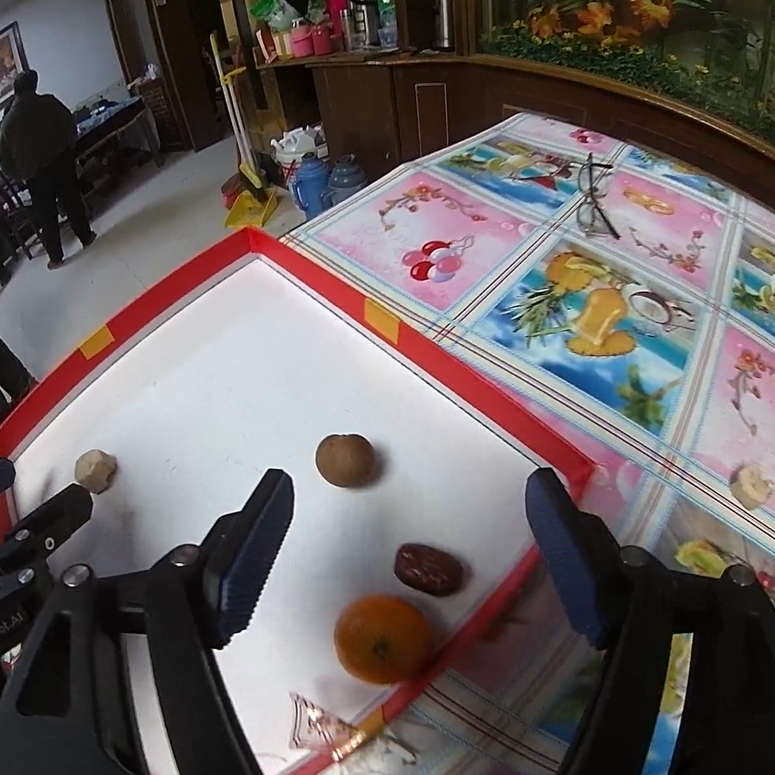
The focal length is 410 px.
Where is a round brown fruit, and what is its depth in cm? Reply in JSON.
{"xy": [345, 458], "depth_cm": 15.5}
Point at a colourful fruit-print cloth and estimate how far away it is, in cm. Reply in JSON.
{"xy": [708, 366], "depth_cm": 19.6}
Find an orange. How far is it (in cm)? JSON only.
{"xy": [384, 639], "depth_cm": 10.7}
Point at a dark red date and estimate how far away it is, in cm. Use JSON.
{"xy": [428, 568], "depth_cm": 13.3}
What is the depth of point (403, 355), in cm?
19.9
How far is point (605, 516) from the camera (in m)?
0.154
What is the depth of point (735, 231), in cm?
26.2
